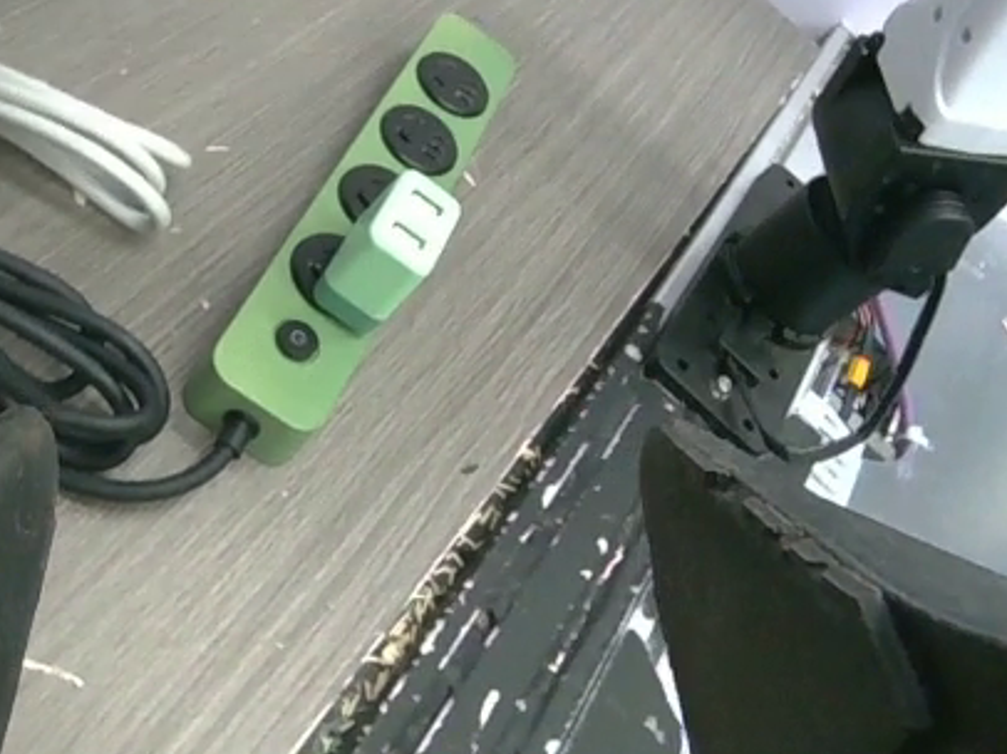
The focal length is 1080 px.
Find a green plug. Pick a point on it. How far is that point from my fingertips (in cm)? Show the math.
Where the fingertips would meet: pixel (343, 431), depth ≈ 14.9 cm
Green plug: pixel (395, 244), depth ≈ 35.0 cm
Ahead = object depth - fingertip depth = 35.0 - 14.9 = 20.1 cm
Right of the fingertips ≈ 1.4 cm
Down from the fingertips ≈ -3.7 cm
Distance = √(ahead² + right² + down²) = √(20.1² + 1.4² + (-3.7)²) = 20.5 cm
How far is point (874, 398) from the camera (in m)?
0.539
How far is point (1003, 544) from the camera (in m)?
0.528
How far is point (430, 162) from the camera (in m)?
0.446
